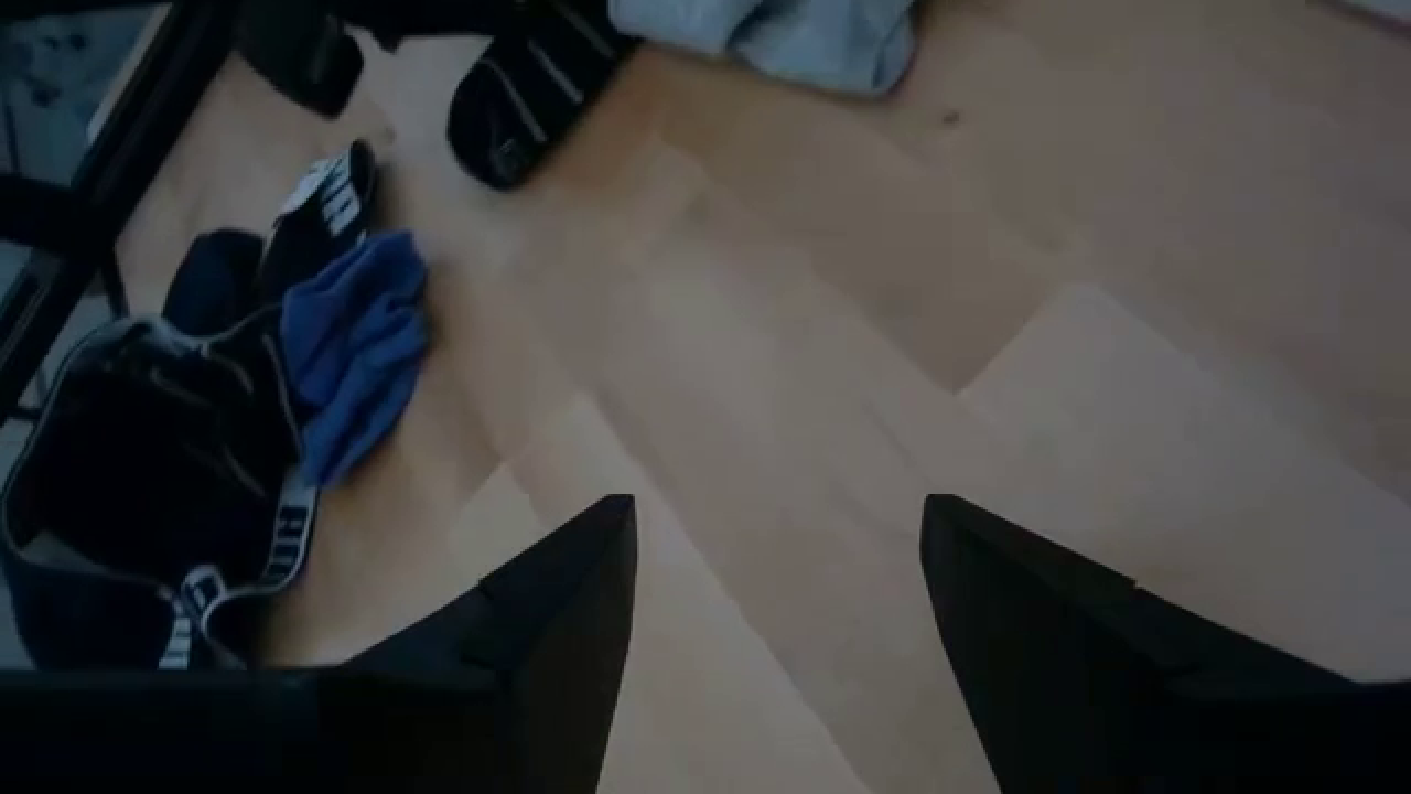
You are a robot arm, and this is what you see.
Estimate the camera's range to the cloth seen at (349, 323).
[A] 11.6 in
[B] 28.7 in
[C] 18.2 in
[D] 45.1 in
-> A
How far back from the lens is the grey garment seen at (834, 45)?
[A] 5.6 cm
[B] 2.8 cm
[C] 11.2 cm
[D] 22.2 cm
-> D
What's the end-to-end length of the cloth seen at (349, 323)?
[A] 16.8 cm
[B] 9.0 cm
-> B
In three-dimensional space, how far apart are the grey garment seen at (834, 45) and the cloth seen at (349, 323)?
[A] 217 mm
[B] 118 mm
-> A
